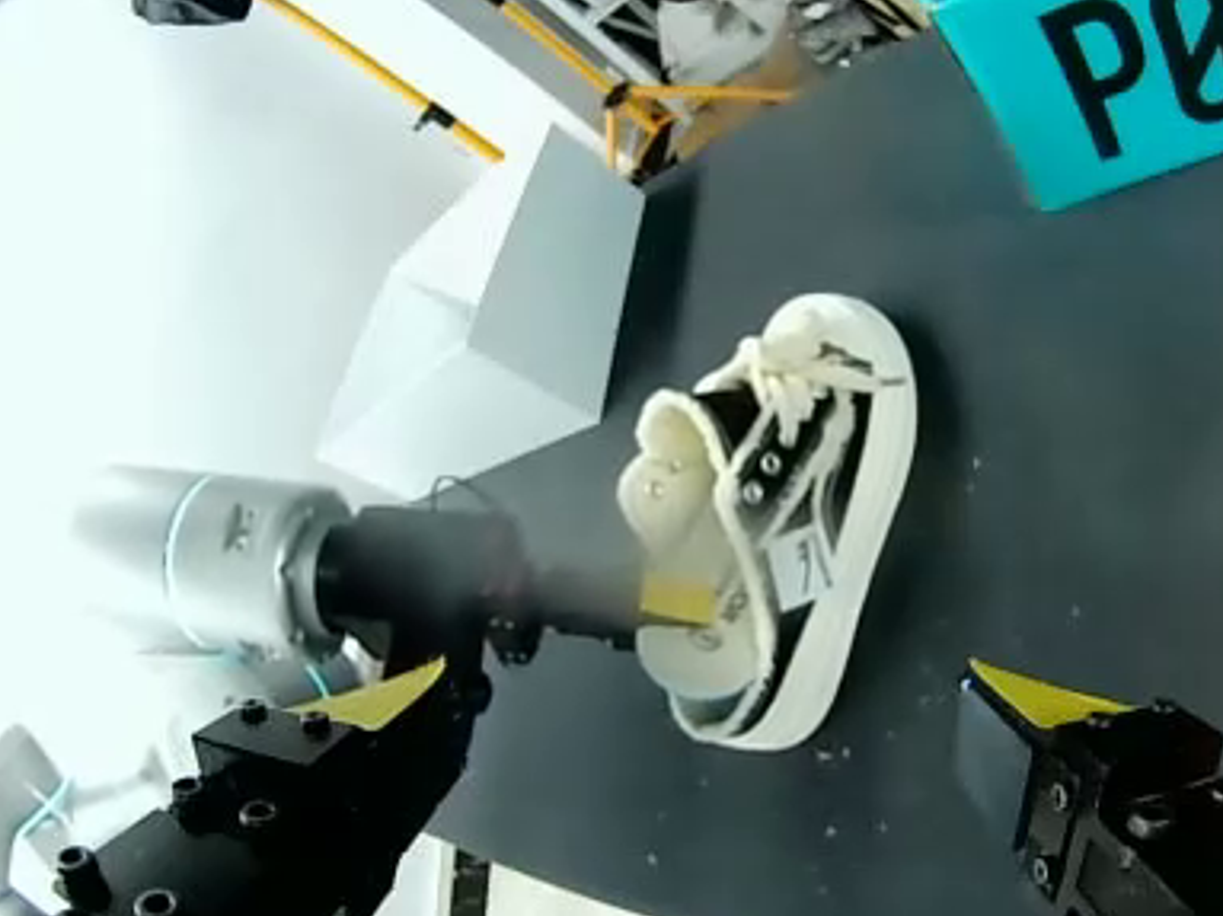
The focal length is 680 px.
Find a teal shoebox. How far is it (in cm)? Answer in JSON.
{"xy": [1103, 68], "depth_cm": 25.8}
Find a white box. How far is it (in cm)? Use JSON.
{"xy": [477, 368], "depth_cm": 50.9}
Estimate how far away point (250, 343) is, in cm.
140.5
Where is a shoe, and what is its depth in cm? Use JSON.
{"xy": [761, 483], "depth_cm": 30.0}
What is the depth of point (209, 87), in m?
1.309
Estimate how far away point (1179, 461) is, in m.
0.252
